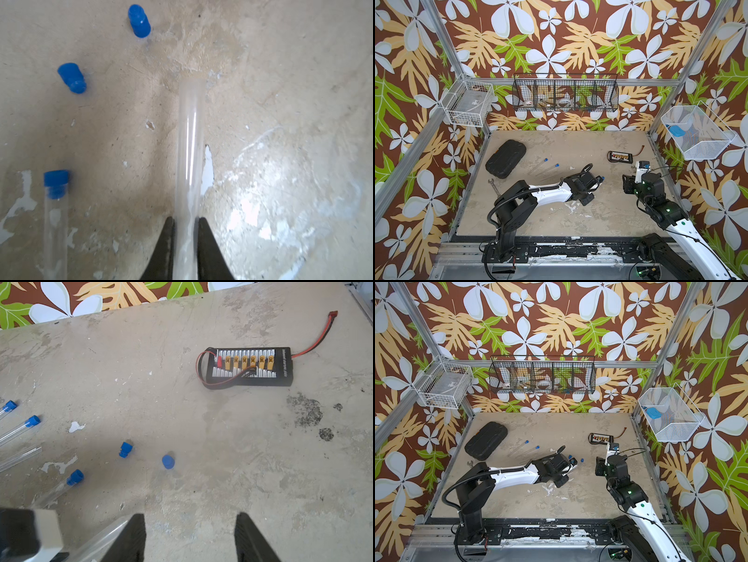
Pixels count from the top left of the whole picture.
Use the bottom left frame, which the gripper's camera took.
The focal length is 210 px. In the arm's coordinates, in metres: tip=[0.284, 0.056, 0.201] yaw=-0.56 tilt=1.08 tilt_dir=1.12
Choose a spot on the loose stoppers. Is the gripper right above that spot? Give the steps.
Loose stoppers: pixel (126, 449)
Spot straight below the gripper: (219, 548)
Offset right in the picture: about -0.132 m
Offset up in the picture: about 0.118 m
Picture right, in the arm's axes = (cos(yaw), sin(yaw)) = (cos(-0.56), sin(-0.56)) = (0.847, -0.531)
Picture up, in the arm's axes = (-sin(yaw), cos(yaw)) = (0.531, 0.847)
Move = offset right * picture right + offset up * picture up = -0.132 * (0.847, -0.531) + 0.118 * (0.531, 0.847) = (-0.049, 0.170) m
New position = tip + move = (0.284, 0.056) + (-0.049, 0.170) = (0.235, 0.226) m
Distance to move = sqrt((-0.049)^2 + 0.170^2) = 0.177 m
Lined up (within 0.02 m)? 0.177 >= 0.02, so no
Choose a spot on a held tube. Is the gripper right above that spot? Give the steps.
Held tube: pixel (101, 540)
Spot straight below the gripper: (219, 548)
Offset right in the picture: about -0.153 m
Offset up in the picture: about 0.008 m
Picture right, in the arm's axes = (cos(yaw), sin(yaw)) = (cos(-0.56), sin(-0.56)) = (0.847, -0.531)
Picture up, in the arm's axes = (-sin(yaw), cos(yaw)) = (0.531, 0.847)
Move = offset right * picture right + offset up * picture up = -0.153 * (0.847, -0.531) + 0.008 * (0.531, 0.847) = (-0.125, 0.088) m
New position = tip + move = (0.284, 0.056) + (-0.125, 0.088) = (0.159, 0.144) m
Distance to move = sqrt((-0.125)^2 + 0.088^2) = 0.153 m
Lined up (within 0.02 m)? 0.153 >= 0.02, so no
